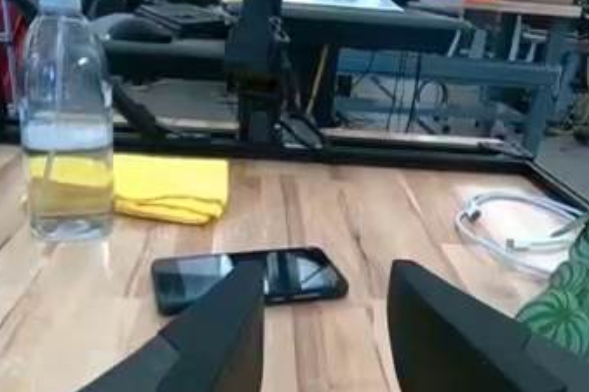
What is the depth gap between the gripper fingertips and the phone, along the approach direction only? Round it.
31cm
